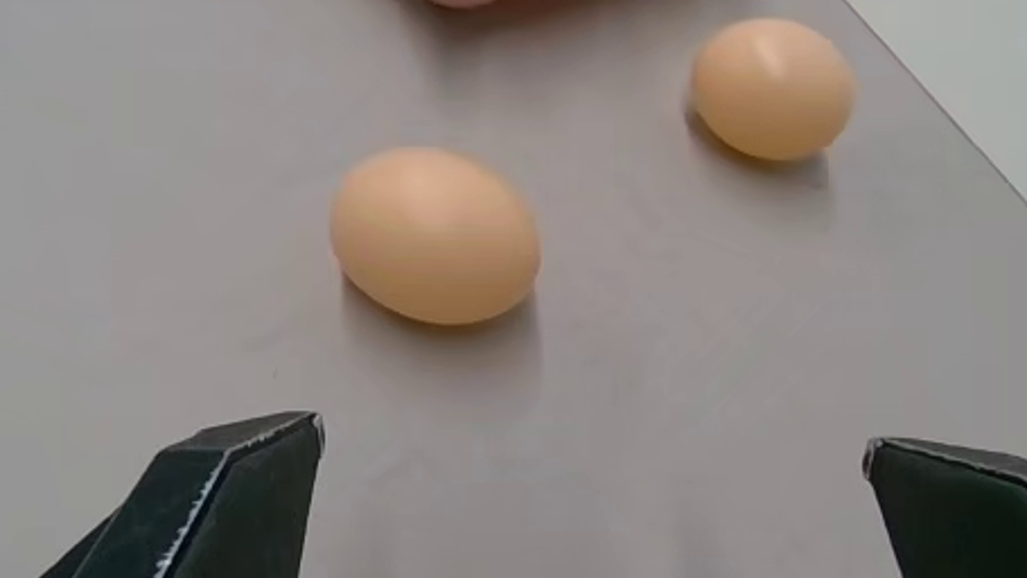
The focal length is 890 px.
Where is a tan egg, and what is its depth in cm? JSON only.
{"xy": [773, 89], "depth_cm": 25.0}
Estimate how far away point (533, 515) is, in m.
0.208
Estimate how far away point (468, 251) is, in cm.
19.7
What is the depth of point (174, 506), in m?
0.067
